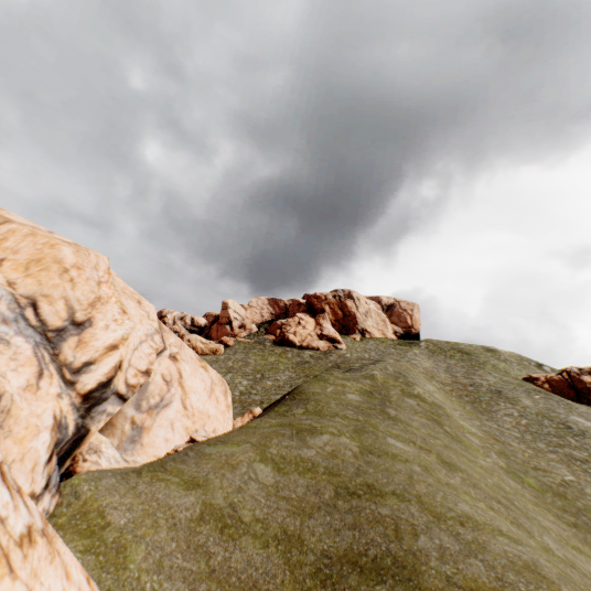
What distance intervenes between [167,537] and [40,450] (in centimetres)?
382

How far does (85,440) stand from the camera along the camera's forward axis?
33.6 ft

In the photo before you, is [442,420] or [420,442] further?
[442,420]

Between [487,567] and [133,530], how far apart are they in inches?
341

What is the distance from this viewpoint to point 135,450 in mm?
13725

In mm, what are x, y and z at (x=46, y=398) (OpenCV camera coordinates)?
(-6371, 2665, 8848)

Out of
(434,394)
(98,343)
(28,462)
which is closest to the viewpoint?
(28,462)

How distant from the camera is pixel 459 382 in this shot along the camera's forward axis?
4592 centimetres

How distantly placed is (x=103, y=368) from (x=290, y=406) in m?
13.0

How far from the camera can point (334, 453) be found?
14.2 metres

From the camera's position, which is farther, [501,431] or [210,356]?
[210,356]

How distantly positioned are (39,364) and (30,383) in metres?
0.59

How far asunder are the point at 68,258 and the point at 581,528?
23603mm

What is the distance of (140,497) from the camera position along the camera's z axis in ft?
33.1

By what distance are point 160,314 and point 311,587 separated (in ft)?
239

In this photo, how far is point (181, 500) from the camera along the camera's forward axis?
10.3m

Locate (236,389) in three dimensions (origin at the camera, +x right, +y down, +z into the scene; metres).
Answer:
(-6.82, 10.97, 40.28)

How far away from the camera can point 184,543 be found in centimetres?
895

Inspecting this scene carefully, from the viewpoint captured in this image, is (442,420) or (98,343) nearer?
(98,343)

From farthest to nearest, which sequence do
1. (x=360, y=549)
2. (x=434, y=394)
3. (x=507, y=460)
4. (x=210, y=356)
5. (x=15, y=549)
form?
1. (x=210, y=356)
2. (x=434, y=394)
3. (x=507, y=460)
4. (x=360, y=549)
5. (x=15, y=549)

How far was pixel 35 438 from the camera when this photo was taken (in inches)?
315

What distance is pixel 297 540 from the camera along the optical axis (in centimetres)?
952

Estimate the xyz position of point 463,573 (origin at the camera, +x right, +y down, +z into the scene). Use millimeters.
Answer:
(3883, 6467, 8155)
